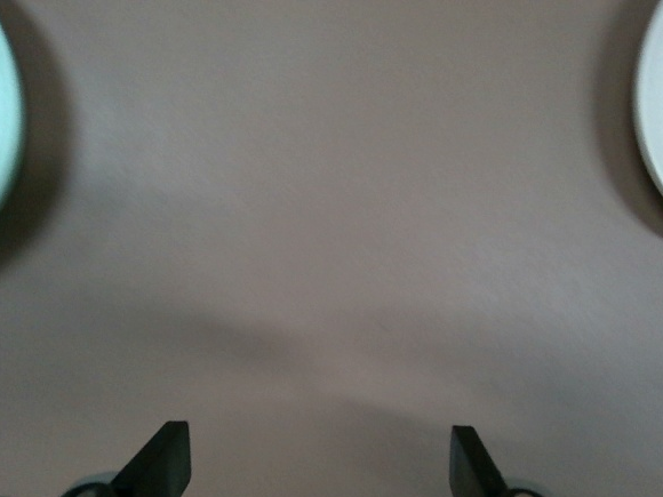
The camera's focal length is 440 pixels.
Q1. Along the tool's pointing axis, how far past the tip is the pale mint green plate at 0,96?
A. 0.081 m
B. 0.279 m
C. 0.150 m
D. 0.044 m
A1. A.

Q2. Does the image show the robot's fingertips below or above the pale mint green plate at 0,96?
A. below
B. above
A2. A.

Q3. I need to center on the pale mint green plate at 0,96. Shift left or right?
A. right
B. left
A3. B.

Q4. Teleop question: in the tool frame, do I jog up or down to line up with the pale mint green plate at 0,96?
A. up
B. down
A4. A.

